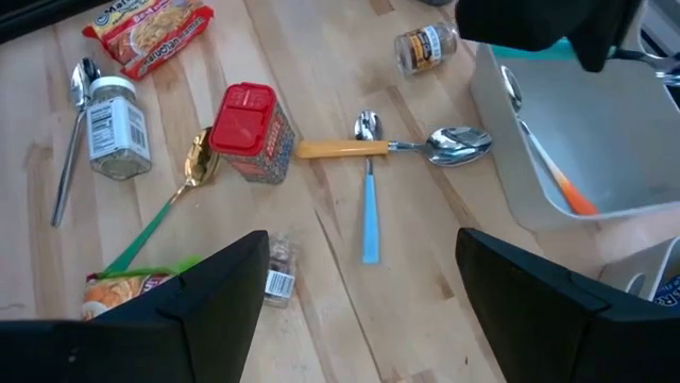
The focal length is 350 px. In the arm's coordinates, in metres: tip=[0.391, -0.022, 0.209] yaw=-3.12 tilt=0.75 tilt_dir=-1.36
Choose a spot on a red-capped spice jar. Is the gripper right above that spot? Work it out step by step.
Red-capped spice jar: pixel (251, 138)
Spot straight below the gripper: (393, 297)
Gap right in the image ≈ -0.107 m
Gap up in the image ≈ 0.120 m
Image right, in the arm's axes = (cos(yaw), sin(yaw)) = (cos(-3.12), sin(-3.12)) = (-1.000, -0.022)
Image up, in the arm's axes = (-sin(yaw), cos(yaw)) = (0.022, -1.000)
Move = gap right × image right + gap up × image up = -0.107 × (-1.000, -0.022) + 0.120 × (0.022, -1.000) = (0.110, -0.118) m
Goal = tip + move = (0.391, -0.022) + (0.110, -0.118) = (0.501, -0.140) m
Length of the move = √(0.110² + (-0.118)²) = 0.161 m
Lined up (within 0.02 m)? 0.161 ≥ 0.02, so no
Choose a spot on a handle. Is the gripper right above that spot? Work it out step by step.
Handle: pixel (320, 149)
Spot straight below the gripper: (393, 297)
Gap right in the image ≈ -0.066 m
Gap up in the image ≈ 0.144 m
Image right, in the arm's axes = (cos(yaw), sin(yaw)) = (cos(-3.12), sin(-3.12)) = (-1.000, -0.022)
Image up, in the arm's axes = (-sin(yaw), cos(yaw)) = (0.022, -1.000)
Move = gap right × image right + gap up × image up = -0.066 × (-1.000, -0.022) + 0.144 × (0.022, -1.000) = (0.069, -0.143) m
Goal = tip + move = (0.391, -0.022) + (0.069, -0.143) = (0.460, -0.165) m
Length of the move = √(0.069² + (-0.143)²) = 0.159 m
Lined up (within 0.02 m)? 0.159 ≥ 0.02, so no
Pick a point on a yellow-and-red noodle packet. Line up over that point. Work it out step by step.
Yellow-and-red noodle packet: pixel (142, 30)
Spot straight below the gripper: (393, 297)
Gap right in the image ≈ -0.277 m
Gap up in the image ≈ 0.301 m
Image right, in the arm's axes = (cos(yaw), sin(yaw)) = (cos(-3.12), sin(-3.12)) = (-1.000, -0.022)
Image up, in the arm's axes = (-sin(yaw), cos(yaw)) = (0.022, -1.000)
Move = gap right × image right + gap up × image up = -0.277 × (-1.000, -0.022) + 0.301 × (0.022, -1.000) = (0.284, -0.295) m
Goal = tip + move = (0.391, -0.022) + (0.284, -0.295) = (0.675, -0.317) m
Length of the move = √(0.284² + (-0.295)²) = 0.409 m
Lined up to begin with (within 0.02 m)? 0.409 ≥ 0.02, so no
